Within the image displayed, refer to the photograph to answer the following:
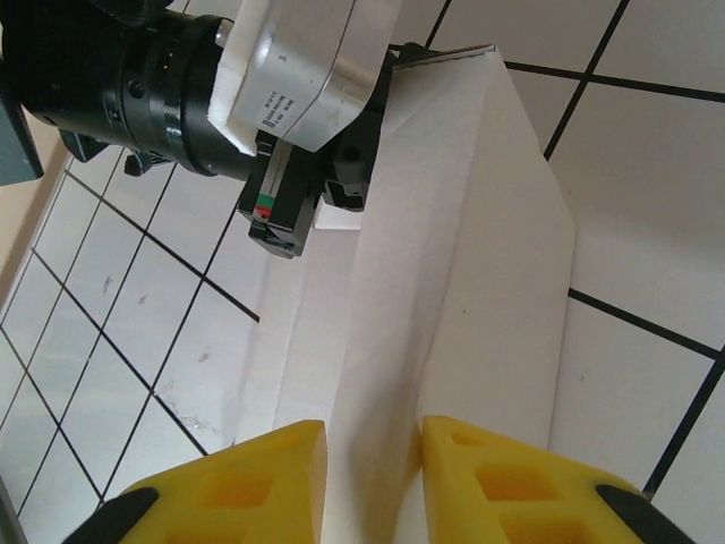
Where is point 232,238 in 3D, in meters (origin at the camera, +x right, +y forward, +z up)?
(-0.097, 0.335, 0.029)

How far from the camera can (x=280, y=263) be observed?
30.4 centimetres

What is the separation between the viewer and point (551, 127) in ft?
0.733

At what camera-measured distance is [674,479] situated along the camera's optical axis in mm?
171

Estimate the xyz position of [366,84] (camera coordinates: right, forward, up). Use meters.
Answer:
(0.001, 0.092, 0.040)

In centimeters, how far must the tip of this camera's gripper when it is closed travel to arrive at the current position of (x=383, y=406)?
0.8

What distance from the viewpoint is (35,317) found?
1.587 ft

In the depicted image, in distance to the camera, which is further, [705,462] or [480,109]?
[705,462]

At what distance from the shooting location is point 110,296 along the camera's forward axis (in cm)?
41.0

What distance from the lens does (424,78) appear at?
120 millimetres

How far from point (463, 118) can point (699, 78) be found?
0.508ft

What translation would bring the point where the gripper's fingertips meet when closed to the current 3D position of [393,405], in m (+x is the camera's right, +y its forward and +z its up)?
(0.005, 0.002, 0.007)

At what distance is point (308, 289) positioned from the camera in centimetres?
28.3

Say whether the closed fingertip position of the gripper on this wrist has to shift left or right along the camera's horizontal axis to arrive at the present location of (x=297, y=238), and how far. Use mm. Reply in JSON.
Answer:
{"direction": "left", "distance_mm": 25}

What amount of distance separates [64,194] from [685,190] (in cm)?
57.7

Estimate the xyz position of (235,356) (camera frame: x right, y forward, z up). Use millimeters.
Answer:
(-88, 310, -55)

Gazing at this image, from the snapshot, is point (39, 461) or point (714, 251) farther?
point (39, 461)

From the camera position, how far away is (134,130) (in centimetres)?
17.0

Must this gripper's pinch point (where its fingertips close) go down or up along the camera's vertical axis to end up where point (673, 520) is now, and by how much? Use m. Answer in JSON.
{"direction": "down", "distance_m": 0.059}

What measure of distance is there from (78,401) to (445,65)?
43.6 cm

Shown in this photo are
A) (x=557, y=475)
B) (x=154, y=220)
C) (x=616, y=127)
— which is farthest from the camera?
(x=154, y=220)

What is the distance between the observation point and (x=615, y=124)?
0.208 m

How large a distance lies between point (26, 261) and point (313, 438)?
1.943ft

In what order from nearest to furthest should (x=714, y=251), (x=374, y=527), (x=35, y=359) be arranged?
(x=374, y=527), (x=714, y=251), (x=35, y=359)

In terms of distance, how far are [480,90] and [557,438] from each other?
15.5cm

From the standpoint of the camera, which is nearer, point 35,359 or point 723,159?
point 723,159

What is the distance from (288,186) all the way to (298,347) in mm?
150
